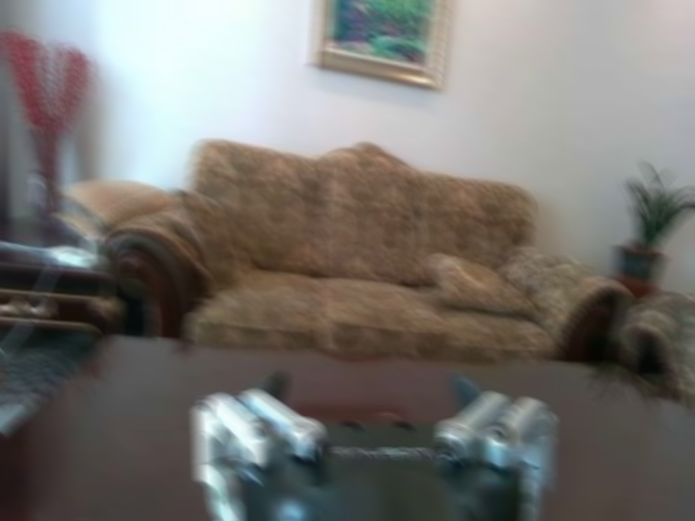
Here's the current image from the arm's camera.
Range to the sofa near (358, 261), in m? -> Roughly 2.0 m.
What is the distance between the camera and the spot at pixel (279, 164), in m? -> The spot at pixel (279, 164) sits about 2.0 m away.
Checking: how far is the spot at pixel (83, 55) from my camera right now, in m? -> The depth is 2.0 m.
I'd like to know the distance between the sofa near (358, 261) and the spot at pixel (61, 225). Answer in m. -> Looks like 1.6 m.
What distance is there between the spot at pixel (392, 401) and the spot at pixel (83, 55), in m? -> Roughly 2.3 m in a straight line.
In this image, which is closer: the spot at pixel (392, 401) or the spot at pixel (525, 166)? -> the spot at pixel (392, 401)
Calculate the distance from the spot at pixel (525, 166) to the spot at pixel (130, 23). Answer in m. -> Roughly 2.6 m.
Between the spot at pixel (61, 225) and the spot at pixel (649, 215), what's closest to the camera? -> The spot at pixel (61, 225) is nearer the lens.
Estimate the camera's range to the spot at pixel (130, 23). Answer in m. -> It's roughly 2.0 m from the lens.
